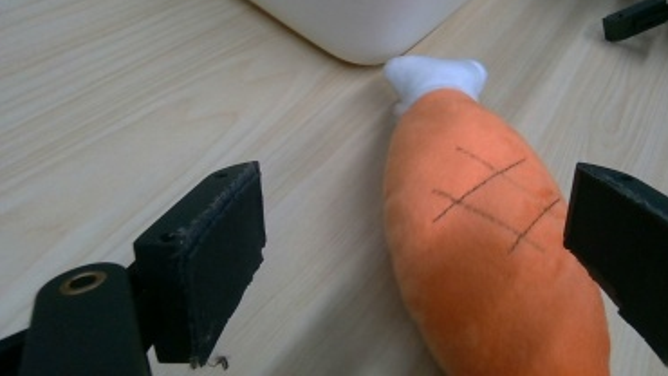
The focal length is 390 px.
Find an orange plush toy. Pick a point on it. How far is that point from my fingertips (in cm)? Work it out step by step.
Where the fingertips would meet: at (416, 181), depth ~ 11.2 cm
Orange plush toy: at (501, 297), depth ~ 11.6 cm
Forward = object depth - fingertip depth = 11.6 - 11.2 = 0.4 cm
Right of the fingertips ~ 2.6 cm
Down from the fingertips ~ 3.5 cm
Total distance = sqrt(forward**2 + right**2 + down**2) = sqrt(0.4**2 + 2.6**2 + 3.5**2) = 4.4 cm
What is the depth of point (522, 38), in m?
0.282
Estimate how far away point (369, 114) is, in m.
0.208
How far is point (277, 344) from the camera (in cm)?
13.9
